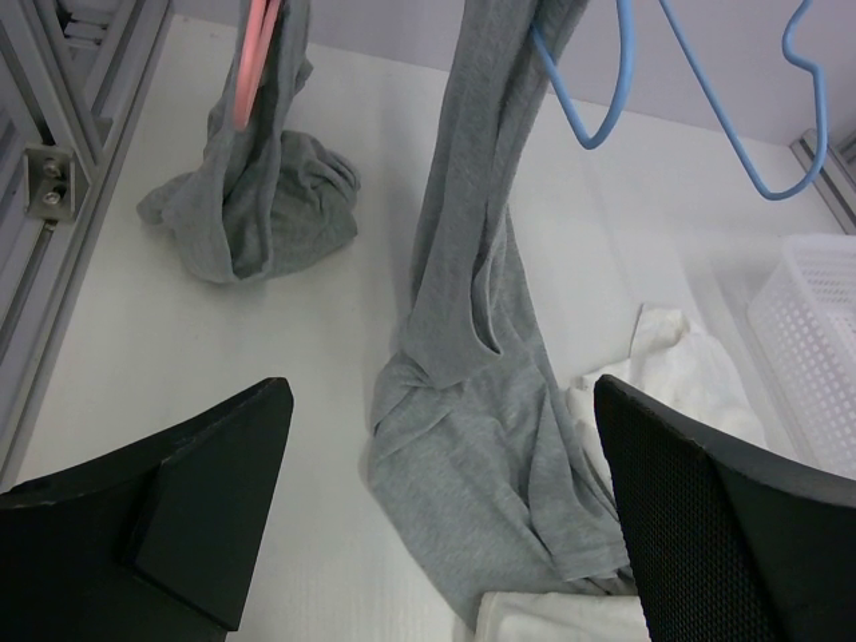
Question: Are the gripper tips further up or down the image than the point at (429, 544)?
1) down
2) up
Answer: 2) up

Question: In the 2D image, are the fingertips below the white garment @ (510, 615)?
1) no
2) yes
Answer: 1) no

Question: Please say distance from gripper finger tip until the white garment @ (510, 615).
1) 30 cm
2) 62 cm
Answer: 1) 30 cm

